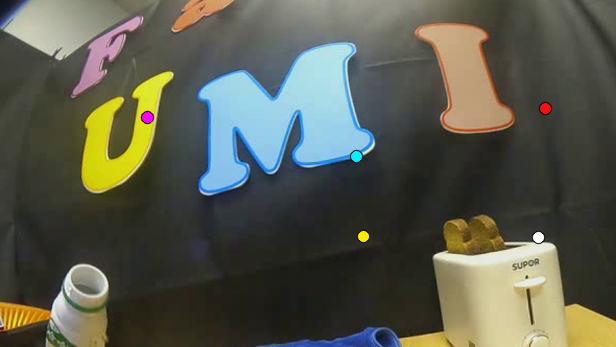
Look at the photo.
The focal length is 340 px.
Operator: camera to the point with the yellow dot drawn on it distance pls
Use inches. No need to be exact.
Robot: 24in
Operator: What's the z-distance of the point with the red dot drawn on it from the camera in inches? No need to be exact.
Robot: 23in
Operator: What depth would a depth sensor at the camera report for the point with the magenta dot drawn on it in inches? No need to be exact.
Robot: 31in
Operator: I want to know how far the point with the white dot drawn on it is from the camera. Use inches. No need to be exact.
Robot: 21in
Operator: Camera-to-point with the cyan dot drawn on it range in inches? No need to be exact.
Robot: 26in
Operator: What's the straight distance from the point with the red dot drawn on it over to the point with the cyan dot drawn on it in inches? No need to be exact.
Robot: 16in
